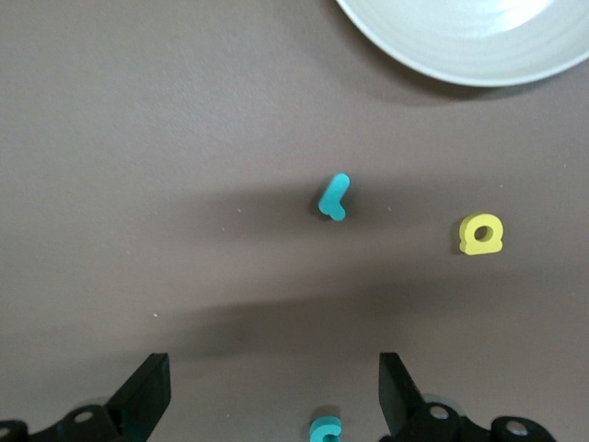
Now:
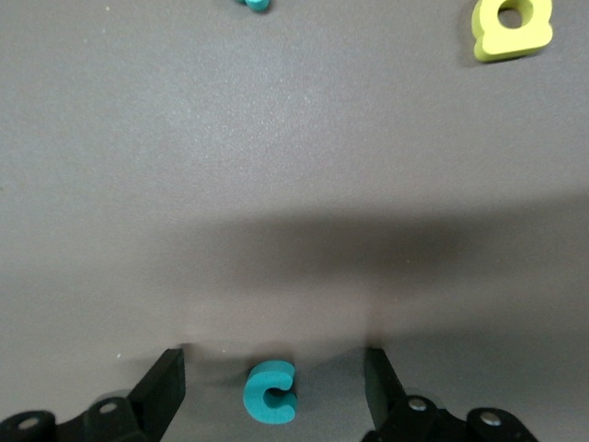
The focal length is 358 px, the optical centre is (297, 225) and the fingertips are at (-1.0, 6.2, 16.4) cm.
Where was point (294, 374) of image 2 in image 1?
[339, 424]
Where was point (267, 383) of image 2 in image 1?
[324, 432]
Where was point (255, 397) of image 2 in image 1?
[317, 440]
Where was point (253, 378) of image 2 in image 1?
[315, 430]
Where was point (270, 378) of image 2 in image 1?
[326, 429]
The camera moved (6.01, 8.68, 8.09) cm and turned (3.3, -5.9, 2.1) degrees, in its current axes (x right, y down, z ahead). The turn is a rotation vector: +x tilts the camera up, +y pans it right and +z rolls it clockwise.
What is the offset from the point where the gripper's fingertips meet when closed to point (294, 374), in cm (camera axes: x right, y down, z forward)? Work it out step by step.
Match in image 1: (339, 424)
Lens distortion: small
Without the rotation = (339, 424) rotated by (-3.3, 5.9, -2.1) degrees = (387, 454)
Disparity in x = 387 − 294 = 93 px
Pixels from centre = 387 − 297 = 90 px
Depth = (focal length × move right − pixels from centre × move ahead) ÷ disparity = (358 × 6.01 − 90 × 8.09) ÷ 93 = (2151.58 − 728.1) ÷ 93 = 1423.48 ÷ 93 = 15.3 cm
Right of the camera = (x − centre x) × depth ÷ focal length = (294 − 297) × 15.3 ÷ 358 = -0.1 cm
Down from the camera = (y − centre y) × depth ÷ focal length = (374 − 225) × 15.3 ÷ 358 = 6.4 cm
From the fingertips = (right, down, depth) − fingertips = (-0.1, 6.4, 15.3) − (-1.0, 6.2, 16.4) = (0.9, 0.2, -1.1) cm
Between the fingers? yes
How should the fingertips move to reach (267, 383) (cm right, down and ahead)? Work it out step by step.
Match in image 1: (324, 432)
Lens distortion: small
Without the rotation = (324, 432) rotated by (-3.3, 5.9, -2.1) degrees = (372, 462)
Disparity in x = 372 − 267 = 105 px
Pixels from centre = 372 − 297 = 75 px
Depth = (focal length × move right − pixels from centre × move ahead) ÷ disparity = (358 × 6.01 − 75 × 8.09) ÷ 105 = (2151.58 − 606.75) ÷ 105 = 1544.83 ÷ 105 = 14.7 cm
Right of the camera = (x − centre x) × depth ÷ focal length = (267 − 297) × 14.7 ÷ 358 = -1.2 cm
Down from the camera = (y − centre y) × depth ÷ focal length = (383 − 225) × 14.7 ÷ 358 = 6.5 cm
From the fingertips = (right, down, depth) − fingertips = (-1.2, 6.5, 14.7) − (-1.0, 6.2, 16.4) = (-0.2, 0.3, -1.7) cm
Between the fingers? yes
